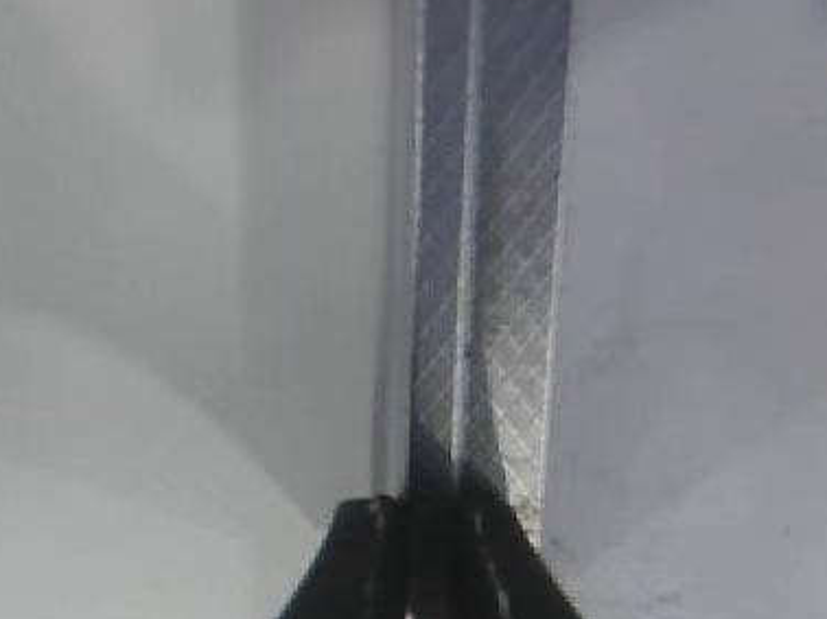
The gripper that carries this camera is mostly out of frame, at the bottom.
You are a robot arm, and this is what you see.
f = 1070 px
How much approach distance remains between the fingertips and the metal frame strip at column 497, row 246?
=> Something like 5 millimeters.
